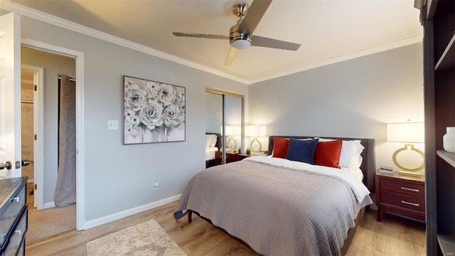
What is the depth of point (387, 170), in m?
2.420
